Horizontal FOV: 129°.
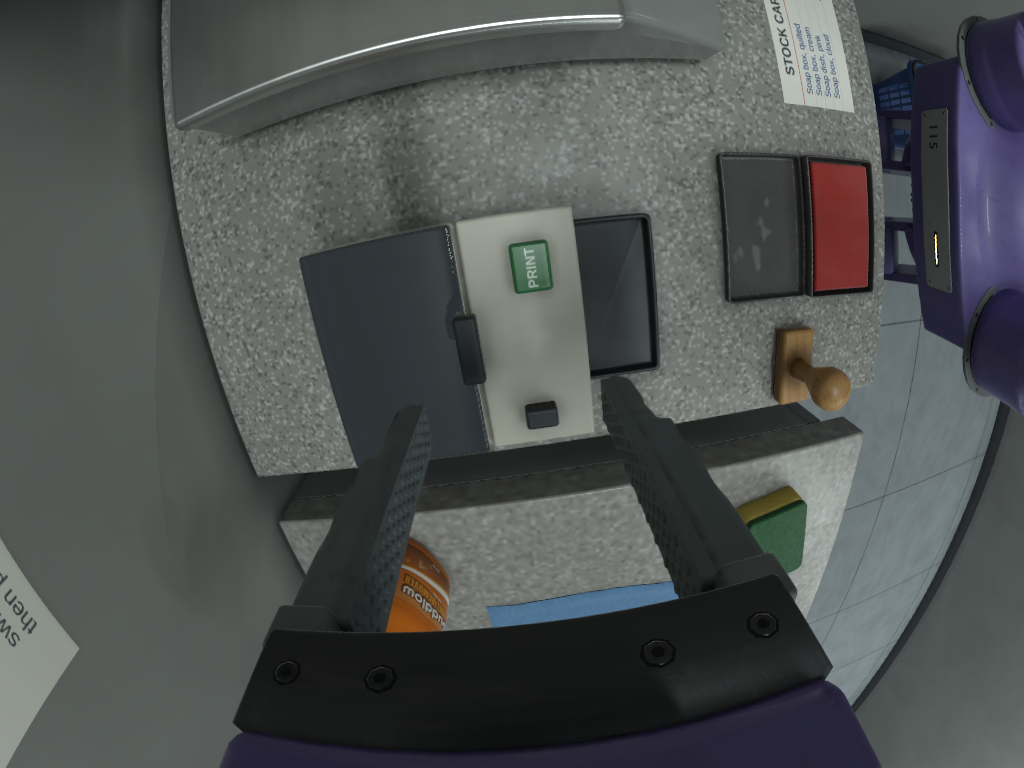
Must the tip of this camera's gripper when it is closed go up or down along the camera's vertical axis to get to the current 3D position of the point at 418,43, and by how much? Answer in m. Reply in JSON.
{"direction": "up", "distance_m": 0.160}

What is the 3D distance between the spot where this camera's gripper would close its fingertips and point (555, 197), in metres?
0.177

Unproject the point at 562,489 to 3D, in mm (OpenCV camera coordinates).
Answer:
(43, 89, 375)

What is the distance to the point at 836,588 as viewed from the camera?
5.587 feet

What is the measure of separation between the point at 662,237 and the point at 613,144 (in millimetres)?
72

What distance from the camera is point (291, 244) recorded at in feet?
0.940

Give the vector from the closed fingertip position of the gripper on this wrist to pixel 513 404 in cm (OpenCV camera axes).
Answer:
(0.0, 0.1, 8.7)

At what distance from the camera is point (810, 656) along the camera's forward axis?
4.2 cm

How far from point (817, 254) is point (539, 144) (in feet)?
0.726

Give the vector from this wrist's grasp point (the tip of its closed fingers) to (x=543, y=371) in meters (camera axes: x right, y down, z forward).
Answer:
(0.016, -0.017, 0.080)

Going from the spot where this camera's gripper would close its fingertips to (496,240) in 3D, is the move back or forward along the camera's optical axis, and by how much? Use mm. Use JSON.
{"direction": "forward", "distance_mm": 54}

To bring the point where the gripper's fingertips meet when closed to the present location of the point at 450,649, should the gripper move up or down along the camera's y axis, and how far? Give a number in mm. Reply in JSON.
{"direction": "down", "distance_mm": 26}

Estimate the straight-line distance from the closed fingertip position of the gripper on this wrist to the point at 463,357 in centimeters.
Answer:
6.8

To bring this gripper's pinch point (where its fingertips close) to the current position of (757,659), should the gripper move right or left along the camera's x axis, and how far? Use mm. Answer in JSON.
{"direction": "right", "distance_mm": 30}

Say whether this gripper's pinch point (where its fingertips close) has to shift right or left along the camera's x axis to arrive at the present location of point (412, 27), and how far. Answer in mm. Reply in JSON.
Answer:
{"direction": "left", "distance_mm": 45}

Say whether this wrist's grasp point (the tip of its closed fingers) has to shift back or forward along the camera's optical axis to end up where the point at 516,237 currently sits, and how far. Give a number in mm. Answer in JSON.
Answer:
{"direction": "forward", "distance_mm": 53}

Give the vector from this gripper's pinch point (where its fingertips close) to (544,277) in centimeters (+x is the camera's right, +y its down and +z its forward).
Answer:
(1.5, -6.4, 5.6)

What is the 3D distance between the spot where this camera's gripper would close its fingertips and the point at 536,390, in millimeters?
86

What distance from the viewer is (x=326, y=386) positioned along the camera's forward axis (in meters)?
0.327

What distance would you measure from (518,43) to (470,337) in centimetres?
16.3
